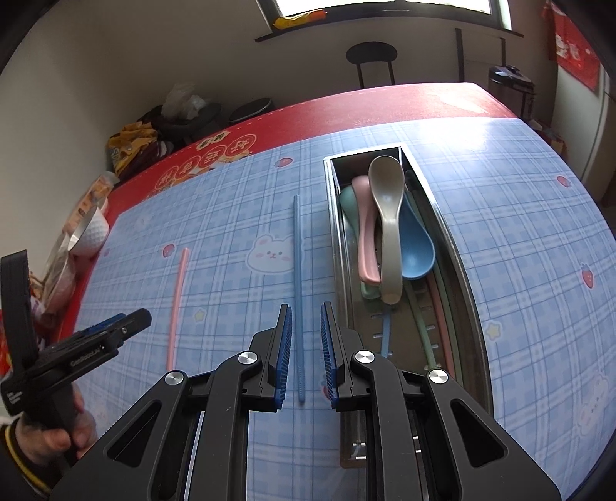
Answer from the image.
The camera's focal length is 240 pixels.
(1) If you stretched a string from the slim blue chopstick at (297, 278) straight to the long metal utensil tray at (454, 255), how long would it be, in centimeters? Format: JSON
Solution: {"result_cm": 13.9}
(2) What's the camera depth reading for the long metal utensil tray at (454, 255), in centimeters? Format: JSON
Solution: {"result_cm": 14.7}
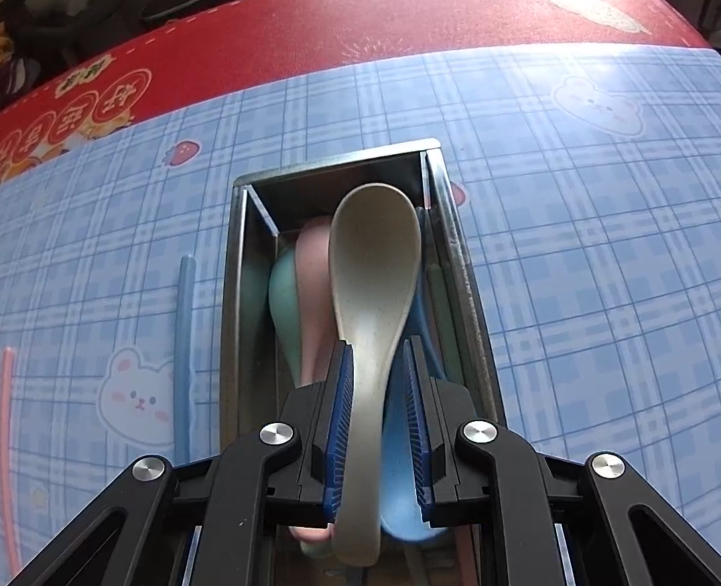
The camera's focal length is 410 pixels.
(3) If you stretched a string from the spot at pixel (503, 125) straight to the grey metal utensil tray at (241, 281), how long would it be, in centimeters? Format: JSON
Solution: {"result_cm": 17.5}
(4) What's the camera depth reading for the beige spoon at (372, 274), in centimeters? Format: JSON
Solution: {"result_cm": 15.7}
